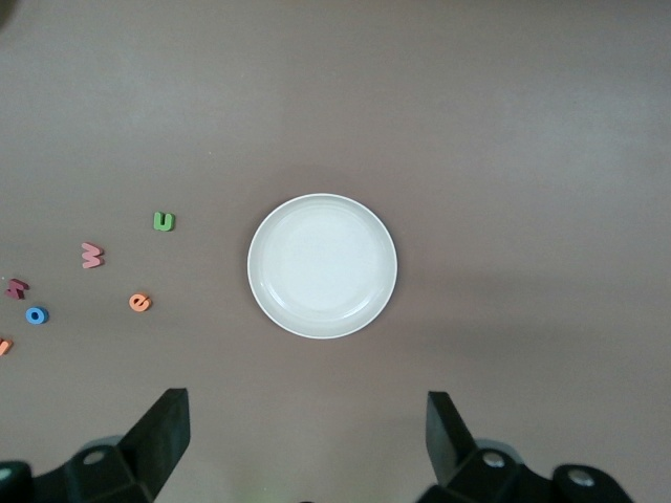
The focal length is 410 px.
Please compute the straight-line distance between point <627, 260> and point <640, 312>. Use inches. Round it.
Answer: 3 in
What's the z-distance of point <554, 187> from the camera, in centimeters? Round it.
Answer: 55 cm
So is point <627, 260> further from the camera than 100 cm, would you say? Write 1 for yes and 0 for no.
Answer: 0
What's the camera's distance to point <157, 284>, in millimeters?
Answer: 568 mm
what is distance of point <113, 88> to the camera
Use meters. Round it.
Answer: 0.52 m
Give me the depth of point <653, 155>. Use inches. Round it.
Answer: 21 in
